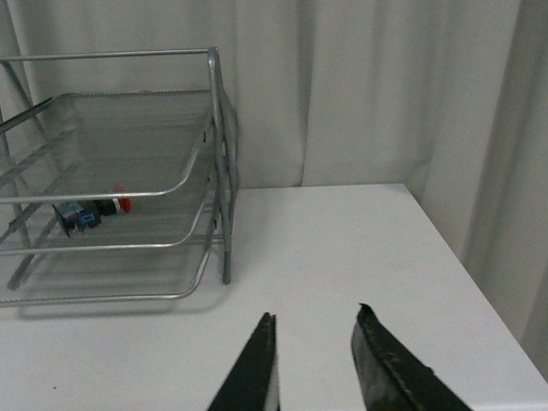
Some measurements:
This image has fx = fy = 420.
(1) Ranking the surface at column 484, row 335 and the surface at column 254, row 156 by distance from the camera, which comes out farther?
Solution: I think the surface at column 254, row 156.
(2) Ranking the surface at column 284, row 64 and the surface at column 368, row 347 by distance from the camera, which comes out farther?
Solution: I think the surface at column 284, row 64.
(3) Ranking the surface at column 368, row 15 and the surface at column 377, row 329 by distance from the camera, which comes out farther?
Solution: I think the surface at column 368, row 15.
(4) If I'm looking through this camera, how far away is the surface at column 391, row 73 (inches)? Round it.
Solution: About 26 inches.
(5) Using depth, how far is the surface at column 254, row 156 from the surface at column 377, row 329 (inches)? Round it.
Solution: Best guess: 25 inches.
